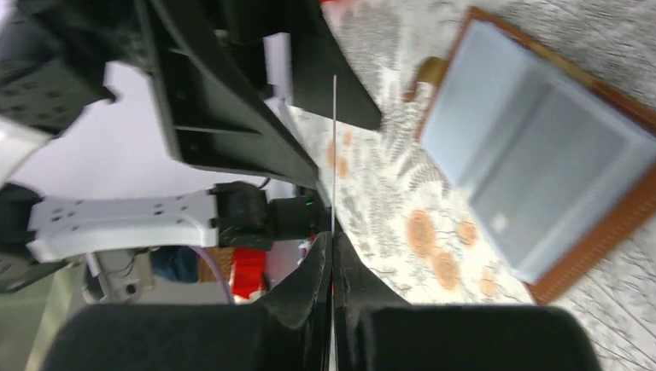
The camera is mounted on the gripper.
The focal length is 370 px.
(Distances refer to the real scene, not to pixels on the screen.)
The straight-line distance between point (49, 118) and point (500, 118) is 0.308 m.
Measured from the camera, point (98, 110) is 0.651 m away.
Along the camera's viewing axis, point (534, 172) is 0.187 m out.
Judging by eye, point (607, 145) is 0.153 m from the camera.
Of the pair point (563, 206) and point (576, 343), the one farther out is point (563, 206).
Measured from the camera, the closer of point (500, 118) and point (49, 118) is point (500, 118).
As the crow flies, point (607, 145) to point (98, 110) is 0.728 m.
